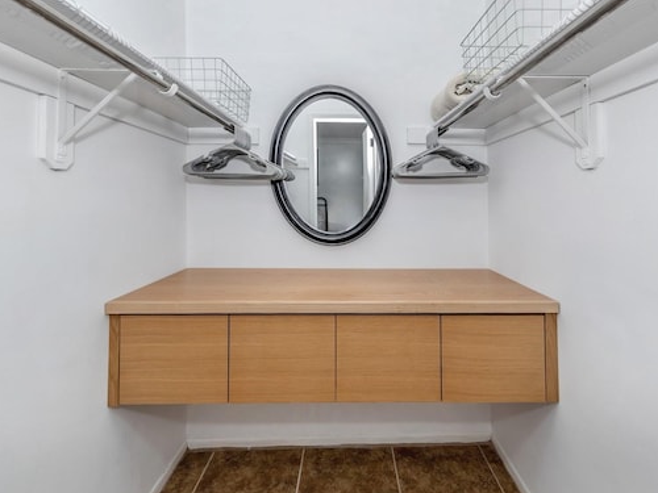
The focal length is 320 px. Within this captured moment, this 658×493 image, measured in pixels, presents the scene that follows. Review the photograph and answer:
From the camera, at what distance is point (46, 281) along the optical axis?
828 mm

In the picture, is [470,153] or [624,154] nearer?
[624,154]

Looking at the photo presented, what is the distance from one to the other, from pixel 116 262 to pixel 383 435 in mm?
1600

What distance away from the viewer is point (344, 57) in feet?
5.61

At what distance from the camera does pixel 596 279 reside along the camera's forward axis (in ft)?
3.33

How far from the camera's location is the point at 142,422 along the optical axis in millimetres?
1314

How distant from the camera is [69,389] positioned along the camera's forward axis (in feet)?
3.00

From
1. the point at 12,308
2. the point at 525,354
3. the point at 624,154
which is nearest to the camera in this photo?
the point at 12,308

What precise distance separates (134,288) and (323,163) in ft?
3.54

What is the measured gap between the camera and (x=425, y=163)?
1743 millimetres

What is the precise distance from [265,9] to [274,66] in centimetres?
31

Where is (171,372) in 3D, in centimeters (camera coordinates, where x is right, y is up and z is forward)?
(-55, -44, 110)

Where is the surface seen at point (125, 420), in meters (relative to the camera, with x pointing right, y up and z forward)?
(-0.77, -0.65, 1.19)

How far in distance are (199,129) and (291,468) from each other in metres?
1.80

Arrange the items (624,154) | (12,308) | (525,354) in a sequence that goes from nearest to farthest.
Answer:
(12,308)
(624,154)
(525,354)

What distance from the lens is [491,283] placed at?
1450mm

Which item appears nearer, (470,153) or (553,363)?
(553,363)

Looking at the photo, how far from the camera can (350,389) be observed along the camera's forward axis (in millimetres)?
1137

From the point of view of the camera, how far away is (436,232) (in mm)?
1789

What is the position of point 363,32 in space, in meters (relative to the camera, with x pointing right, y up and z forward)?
(0.19, 1.18, 1.71)

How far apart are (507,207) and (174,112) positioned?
157 centimetres

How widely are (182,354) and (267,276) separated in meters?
0.54

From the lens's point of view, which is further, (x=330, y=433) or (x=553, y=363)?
(x=330, y=433)
